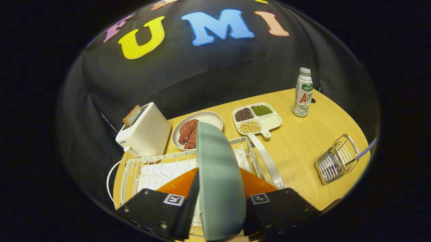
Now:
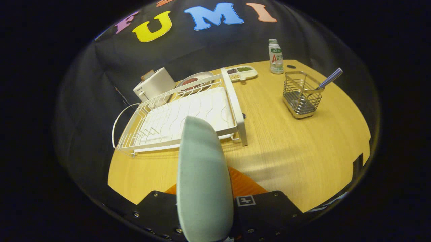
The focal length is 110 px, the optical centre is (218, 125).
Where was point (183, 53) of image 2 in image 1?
[178, 78]
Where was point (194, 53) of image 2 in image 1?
[193, 79]
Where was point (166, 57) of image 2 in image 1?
[157, 84]
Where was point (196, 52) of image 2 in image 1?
[195, 78]
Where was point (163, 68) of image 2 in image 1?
[152, 104]
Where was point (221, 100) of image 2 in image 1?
hidden
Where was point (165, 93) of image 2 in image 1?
[160, 156]
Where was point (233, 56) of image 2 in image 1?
[241, 84]
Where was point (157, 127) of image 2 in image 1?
hidden
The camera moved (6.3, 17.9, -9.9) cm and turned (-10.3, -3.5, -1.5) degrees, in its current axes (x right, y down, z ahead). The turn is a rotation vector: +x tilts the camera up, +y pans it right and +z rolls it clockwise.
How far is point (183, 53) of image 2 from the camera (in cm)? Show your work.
In image 1: (178, 78)
Lens distortion: too large to triangulate
Estimated depth ≈ 53.9 cm
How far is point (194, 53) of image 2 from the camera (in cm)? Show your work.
In image 1: (193, 79)
Lens distortion: too large to triangulate
Estimated depth ≈ 55.4 cm
